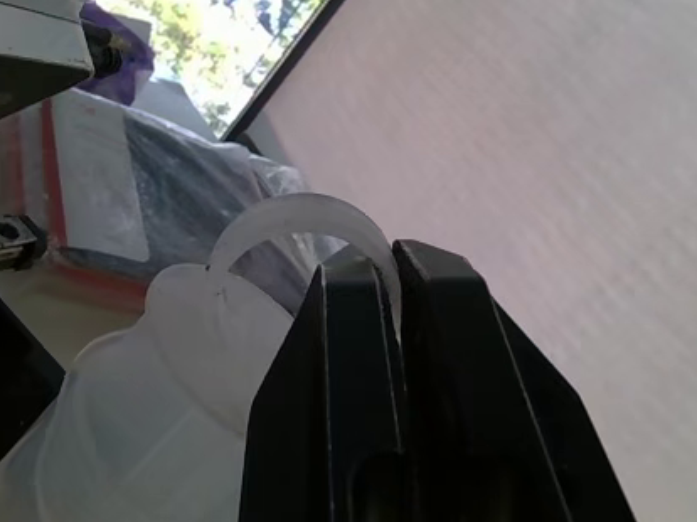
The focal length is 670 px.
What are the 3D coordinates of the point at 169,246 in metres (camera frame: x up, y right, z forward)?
(0.010, -0.124, 0.451)

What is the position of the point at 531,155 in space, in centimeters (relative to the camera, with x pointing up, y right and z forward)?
(11.8, 20.3, 75.0)

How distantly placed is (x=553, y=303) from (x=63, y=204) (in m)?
0.530

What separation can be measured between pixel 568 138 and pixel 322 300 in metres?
0.708

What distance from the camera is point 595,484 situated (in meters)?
0.063

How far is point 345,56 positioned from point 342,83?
0.036m

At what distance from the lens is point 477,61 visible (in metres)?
0.784

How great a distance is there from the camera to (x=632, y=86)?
69.3cm

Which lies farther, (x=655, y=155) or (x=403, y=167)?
(x=403, y=167)

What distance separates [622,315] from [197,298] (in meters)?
0.660

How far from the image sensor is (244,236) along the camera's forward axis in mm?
99

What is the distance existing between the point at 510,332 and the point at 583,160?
0.696 m

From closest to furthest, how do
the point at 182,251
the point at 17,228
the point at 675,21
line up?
the point at 17,228 → the point at 182,251 → the point at 675,21

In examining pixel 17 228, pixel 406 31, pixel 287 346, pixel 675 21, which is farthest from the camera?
pixel 406 31

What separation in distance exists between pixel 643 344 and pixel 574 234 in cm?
13.0

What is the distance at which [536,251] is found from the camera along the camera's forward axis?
74.7cm

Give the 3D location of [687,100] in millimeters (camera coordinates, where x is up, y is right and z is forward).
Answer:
(159, 334, 668)

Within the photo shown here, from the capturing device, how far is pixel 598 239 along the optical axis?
0.711m

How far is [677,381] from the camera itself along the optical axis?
670mm

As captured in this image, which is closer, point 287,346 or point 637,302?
point 287,346

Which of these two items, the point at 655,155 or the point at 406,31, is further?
the point at 406,31

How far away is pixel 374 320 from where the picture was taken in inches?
2.88

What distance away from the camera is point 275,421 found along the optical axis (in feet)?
0.215
